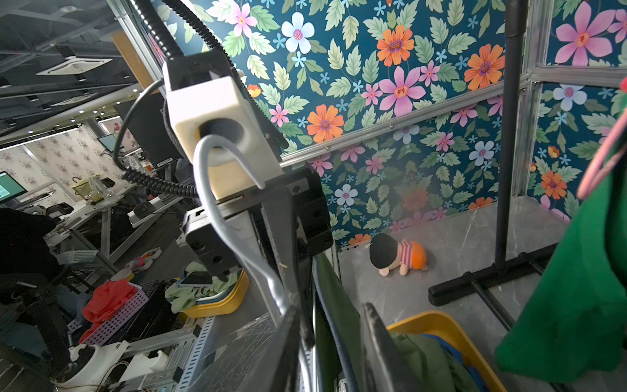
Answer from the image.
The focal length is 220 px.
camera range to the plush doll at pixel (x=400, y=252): 69.1 cm.
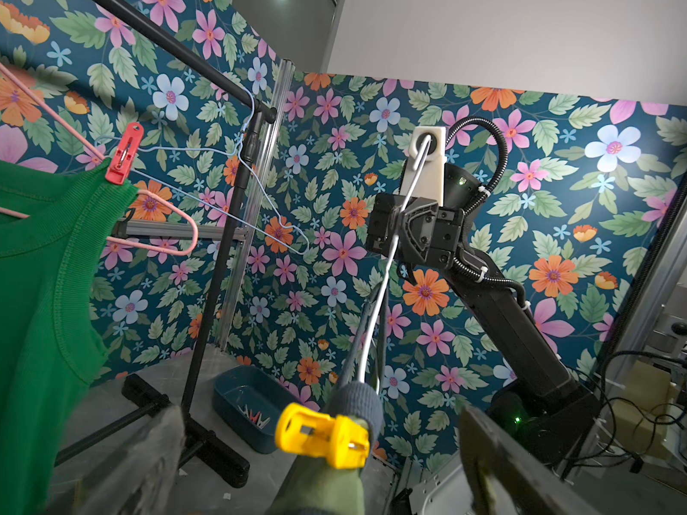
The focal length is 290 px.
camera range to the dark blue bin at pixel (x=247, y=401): 80.1 cm.
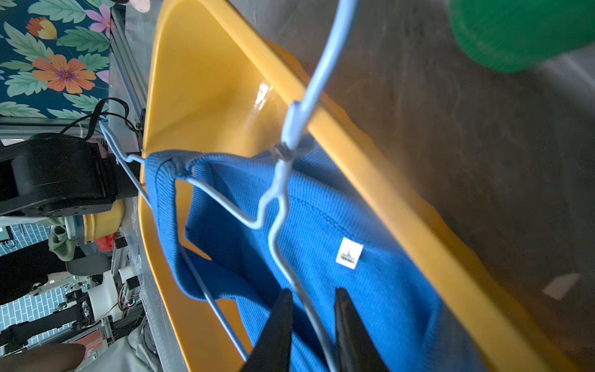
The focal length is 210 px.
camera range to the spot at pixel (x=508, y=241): 9.3 cm.
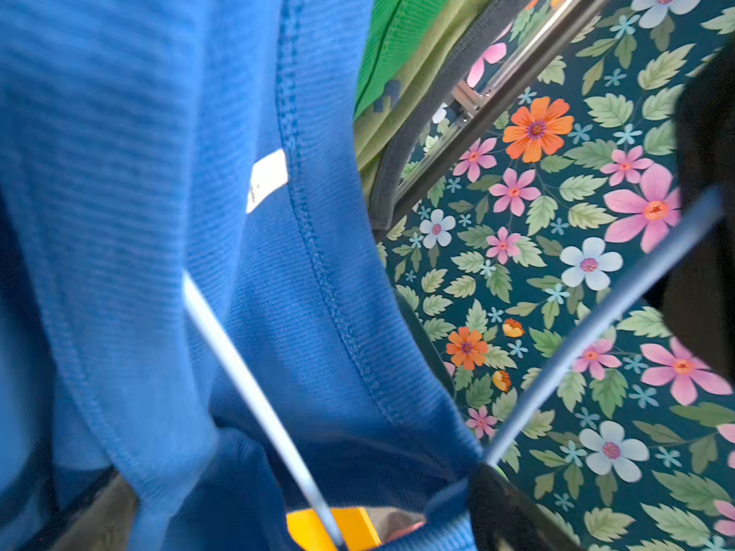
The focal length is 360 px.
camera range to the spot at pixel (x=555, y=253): 75.2 cm.
